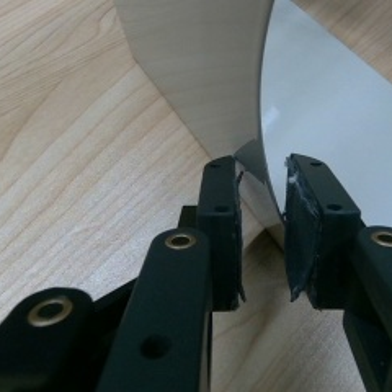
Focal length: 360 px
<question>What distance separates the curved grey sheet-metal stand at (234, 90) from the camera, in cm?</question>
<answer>8.8 centimetres from the camera.</answer>
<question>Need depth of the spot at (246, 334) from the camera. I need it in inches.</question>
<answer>Somewhere near 4.0 inches.</answer>
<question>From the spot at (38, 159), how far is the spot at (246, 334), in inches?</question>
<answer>It comes to 4.0 inches.</answer>
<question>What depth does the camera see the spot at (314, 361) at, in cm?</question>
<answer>It's roughly 9.6 centimetres from the lens.</answer>
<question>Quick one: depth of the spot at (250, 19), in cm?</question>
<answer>7.1 centimetres, roughly.</answer>
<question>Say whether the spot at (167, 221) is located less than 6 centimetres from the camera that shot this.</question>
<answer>Nope</answer>
